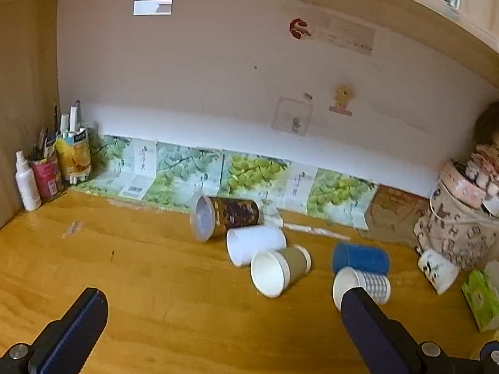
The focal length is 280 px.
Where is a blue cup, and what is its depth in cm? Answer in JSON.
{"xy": [372, 259], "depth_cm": 43.8}
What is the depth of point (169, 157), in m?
0.624
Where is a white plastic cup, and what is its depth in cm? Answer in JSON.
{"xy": [247, 241], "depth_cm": 46.0}
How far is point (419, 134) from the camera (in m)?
0.488
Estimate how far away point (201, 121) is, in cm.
56.4
